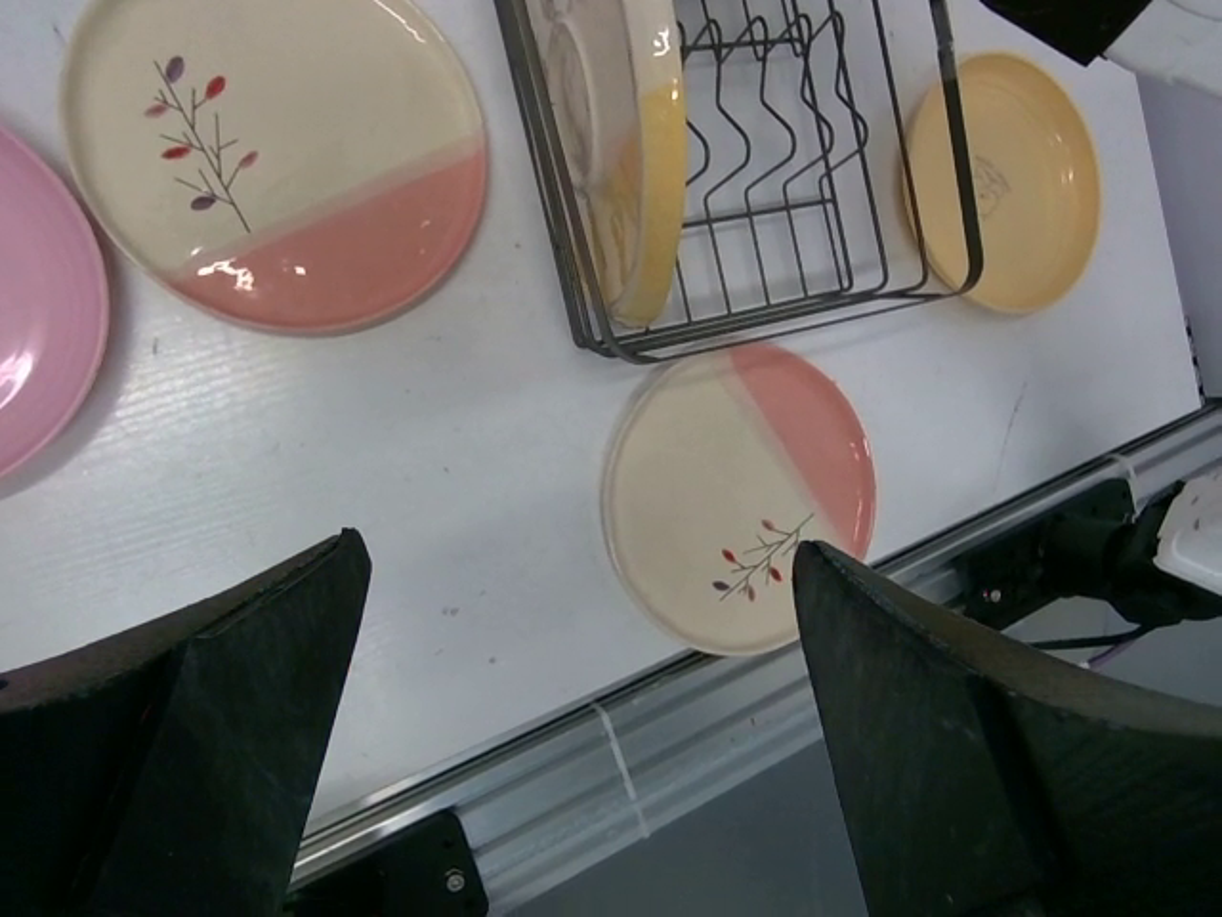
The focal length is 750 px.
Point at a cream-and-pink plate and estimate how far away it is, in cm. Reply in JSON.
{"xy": [281, 153], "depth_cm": 40.5}
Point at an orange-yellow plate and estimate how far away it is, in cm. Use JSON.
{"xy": [1028, 138], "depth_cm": 60.0}
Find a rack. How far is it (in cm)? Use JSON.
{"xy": [799, 239], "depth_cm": 52.7}
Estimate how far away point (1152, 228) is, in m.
0.67
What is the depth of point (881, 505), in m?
0.56
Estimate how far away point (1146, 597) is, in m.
0.50
